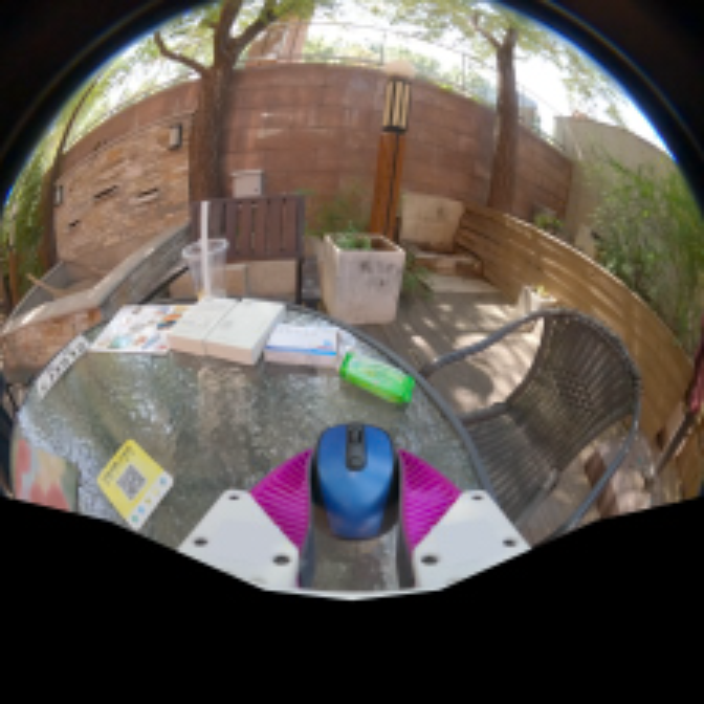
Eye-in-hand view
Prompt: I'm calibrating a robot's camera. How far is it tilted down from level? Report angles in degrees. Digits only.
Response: 38

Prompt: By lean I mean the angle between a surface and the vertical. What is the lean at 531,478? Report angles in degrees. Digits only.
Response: 88

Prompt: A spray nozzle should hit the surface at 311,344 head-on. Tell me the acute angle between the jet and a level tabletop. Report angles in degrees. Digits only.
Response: 90

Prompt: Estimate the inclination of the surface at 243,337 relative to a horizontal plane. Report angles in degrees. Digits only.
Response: 2

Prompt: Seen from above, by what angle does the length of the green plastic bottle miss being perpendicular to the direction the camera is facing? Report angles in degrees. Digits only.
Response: 27

